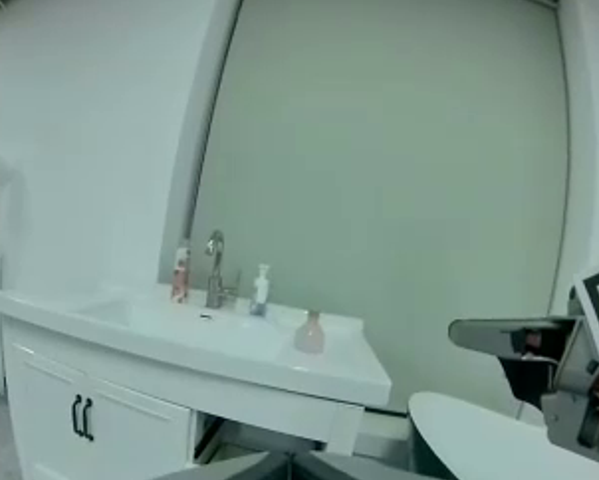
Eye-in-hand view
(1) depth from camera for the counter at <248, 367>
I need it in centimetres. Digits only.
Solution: 51
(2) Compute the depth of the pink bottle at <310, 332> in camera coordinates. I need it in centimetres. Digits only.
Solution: 70
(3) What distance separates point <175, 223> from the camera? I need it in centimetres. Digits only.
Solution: 114
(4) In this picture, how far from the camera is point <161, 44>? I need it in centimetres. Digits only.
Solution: 119
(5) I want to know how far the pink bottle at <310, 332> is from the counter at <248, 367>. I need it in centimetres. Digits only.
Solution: 22
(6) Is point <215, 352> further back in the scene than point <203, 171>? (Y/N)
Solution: N.
